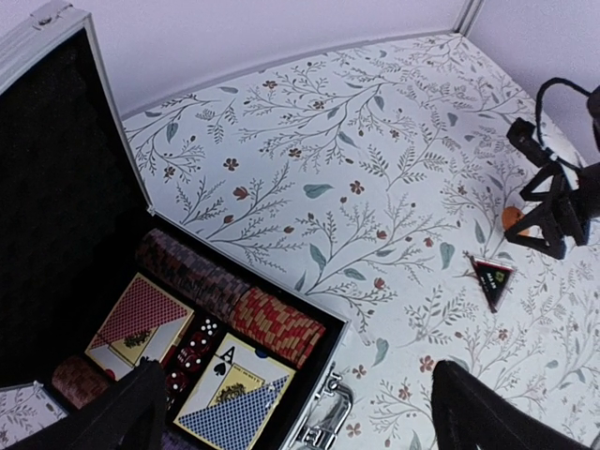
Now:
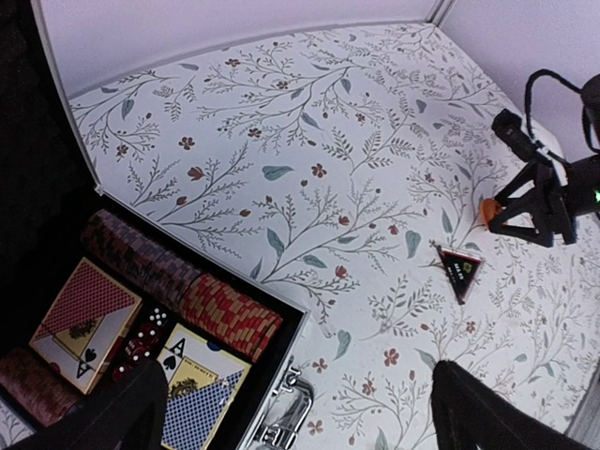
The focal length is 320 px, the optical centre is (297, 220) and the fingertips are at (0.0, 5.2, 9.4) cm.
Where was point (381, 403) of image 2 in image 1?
[416, 407]
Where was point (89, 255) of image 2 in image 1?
[143, 271]
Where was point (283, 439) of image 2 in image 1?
[323, 440]
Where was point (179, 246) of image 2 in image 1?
[228, 261]
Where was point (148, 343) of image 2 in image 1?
[199, 351]
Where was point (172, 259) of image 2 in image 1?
[223, 274]
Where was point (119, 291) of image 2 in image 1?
[172, 303]
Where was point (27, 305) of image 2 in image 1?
[84, 316]
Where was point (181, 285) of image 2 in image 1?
[232, 298]
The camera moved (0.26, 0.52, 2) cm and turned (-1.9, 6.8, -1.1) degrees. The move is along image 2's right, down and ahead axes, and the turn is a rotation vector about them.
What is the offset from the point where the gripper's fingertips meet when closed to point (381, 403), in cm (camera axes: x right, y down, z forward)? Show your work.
Same point in image 1: (416, 407)
Lens distortion: too large to triangulate
Depth ≈ 24.8 cm
Right of the camera ≈ 7.5 cm
Down from the camera ≈ 16.3 cm
Offset = (right, down, depth) − fingertips = (7.5, 16.3, 24.8) − (0.0, 5.2, 9.4) = (7.5, 11.1, 15.4) cm
Between the fingers? no
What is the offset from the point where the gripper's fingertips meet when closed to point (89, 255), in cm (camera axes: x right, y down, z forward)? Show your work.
Same point in image 1: (143, 271)
Lens distortion: too large to triangulate
Depth ≈ 22.2 cm
Right of the camera ≈ -16.9 cm
Down from the camera ≈ 2.8 cm
Offset = (right, down, depth) − fingertips = (-16.9, 2.8, 22.2) − (0.0, 5.2, 9.4) = (-16.9, -2.4, 12.8) cm
Between the fingers? no
